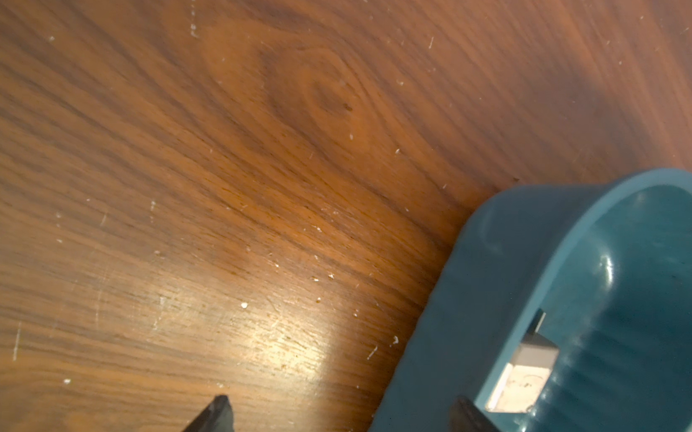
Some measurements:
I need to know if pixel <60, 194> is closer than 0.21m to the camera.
Yes
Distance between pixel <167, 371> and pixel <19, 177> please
Around 0.10m.
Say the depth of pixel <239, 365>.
Somewhere near 0.14m.
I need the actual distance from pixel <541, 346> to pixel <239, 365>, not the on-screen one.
About 0.17m.
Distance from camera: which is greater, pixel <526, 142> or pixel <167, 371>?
pixel <526, 142>
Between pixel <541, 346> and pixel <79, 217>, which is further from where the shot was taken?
Looks like pixel <541, 346>.
